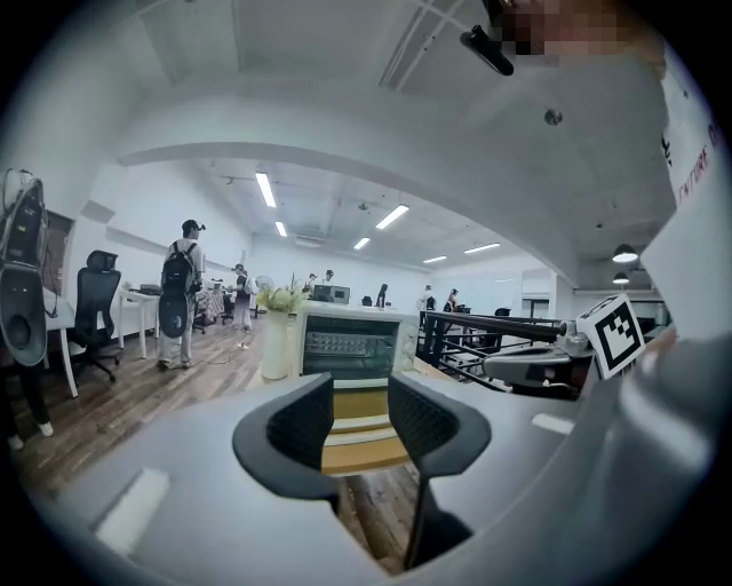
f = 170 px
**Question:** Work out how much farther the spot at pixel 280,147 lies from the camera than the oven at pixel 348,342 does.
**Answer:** 0.39 m

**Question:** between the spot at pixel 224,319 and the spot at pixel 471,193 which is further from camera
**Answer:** the spot at pixel 224,319

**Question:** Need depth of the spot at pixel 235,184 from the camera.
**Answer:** 2.86 m

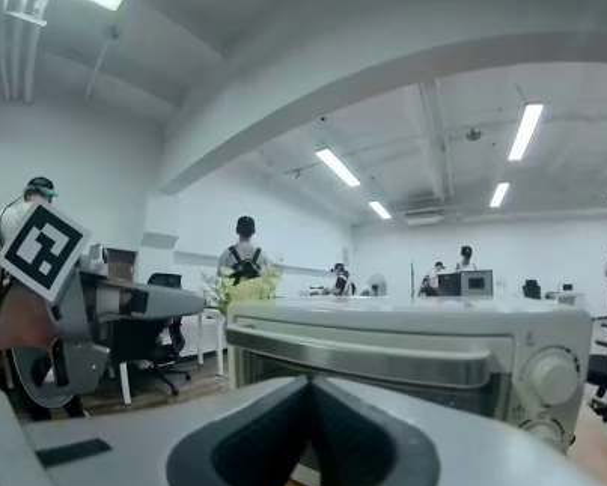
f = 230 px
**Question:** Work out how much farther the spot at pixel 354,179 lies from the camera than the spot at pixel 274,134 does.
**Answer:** 2.09 m

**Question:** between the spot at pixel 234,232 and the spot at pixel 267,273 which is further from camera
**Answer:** the spot at pixel 234,232

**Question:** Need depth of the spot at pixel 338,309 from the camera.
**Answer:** 0.23 m

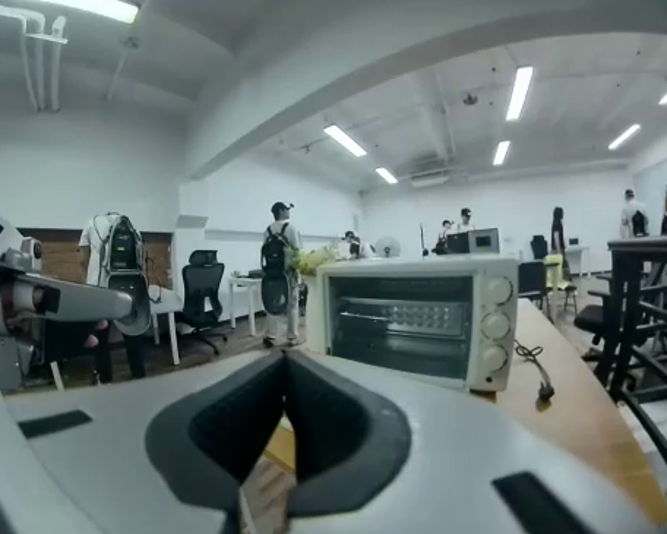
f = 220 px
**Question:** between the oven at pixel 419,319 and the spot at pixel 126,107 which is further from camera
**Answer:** the spot at pixel 126,107

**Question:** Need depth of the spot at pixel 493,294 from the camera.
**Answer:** 0.36 m

